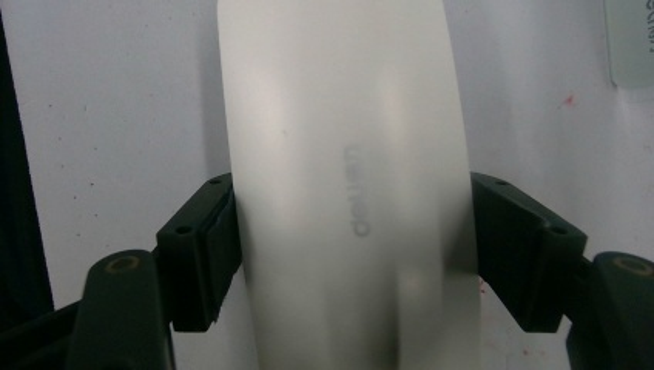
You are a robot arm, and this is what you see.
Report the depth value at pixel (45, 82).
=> around 0.105 m
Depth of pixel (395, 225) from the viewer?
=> around 0.096 m
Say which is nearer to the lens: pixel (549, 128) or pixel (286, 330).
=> pixel (286, 330)
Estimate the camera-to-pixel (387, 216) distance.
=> around 0.095 m
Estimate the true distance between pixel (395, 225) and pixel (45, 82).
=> around 0.118 m
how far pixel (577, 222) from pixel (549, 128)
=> around 0.036 m
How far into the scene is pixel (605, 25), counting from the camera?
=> around 0.122 m
